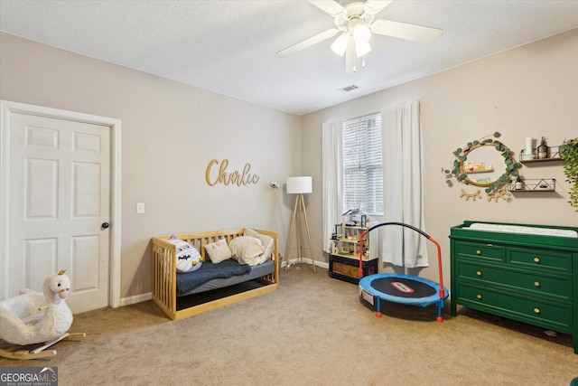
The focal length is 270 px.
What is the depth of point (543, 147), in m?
2.527
